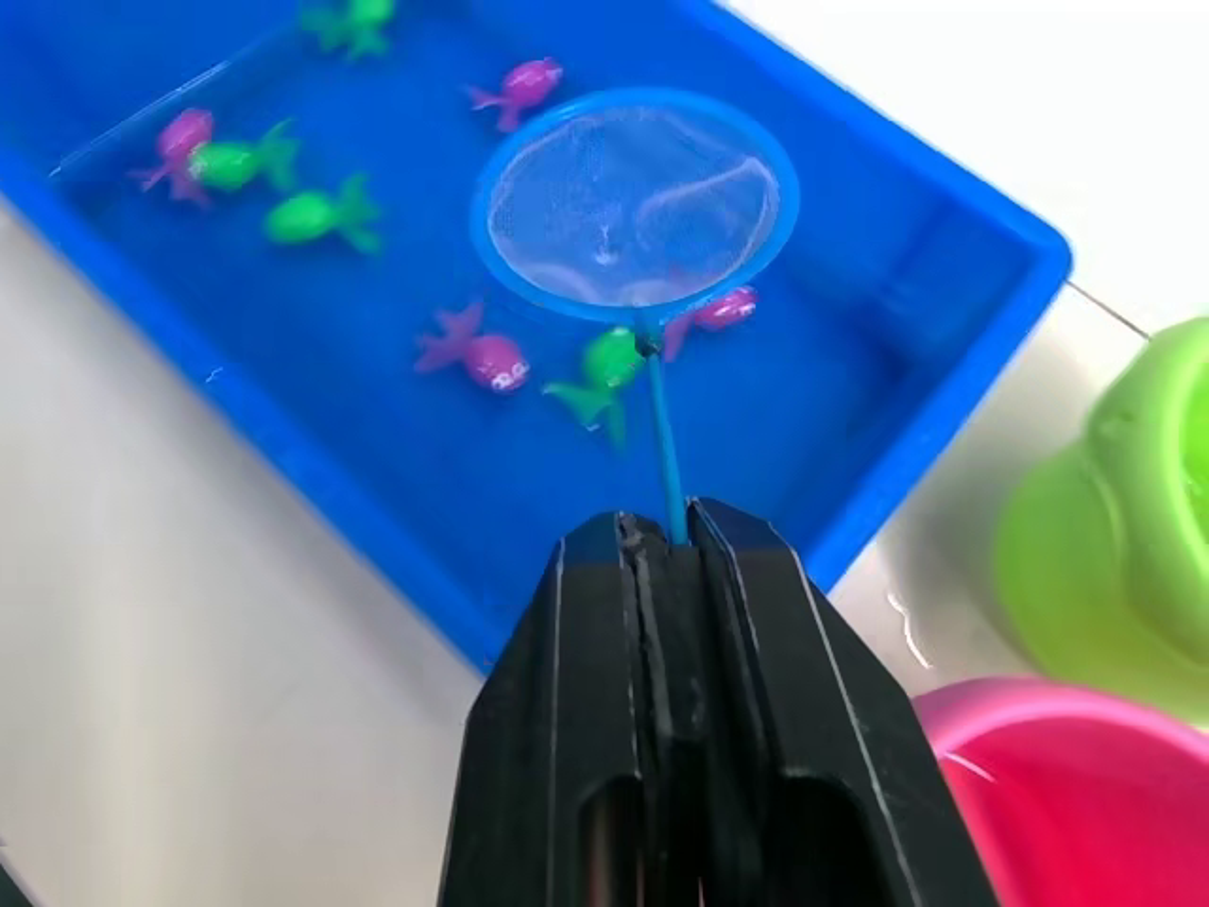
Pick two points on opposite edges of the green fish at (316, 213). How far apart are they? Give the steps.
Real size ≈ 3.6 cm
Endpoints: (271, 213), (378, 213)
Size in the image = 378 - 271 = 107 px
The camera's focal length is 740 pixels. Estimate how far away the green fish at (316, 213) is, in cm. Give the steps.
Depth = focal length × real size / size in the image = 740 × 3.6 / 107 = 24.9 cm
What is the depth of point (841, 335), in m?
0.251
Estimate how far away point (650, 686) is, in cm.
6.5
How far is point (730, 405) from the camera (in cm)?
24.2
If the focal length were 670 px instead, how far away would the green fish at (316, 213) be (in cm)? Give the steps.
Depth = focal length × real size / size in the image = 670 × 3.6 / 107 = 22.5 cm
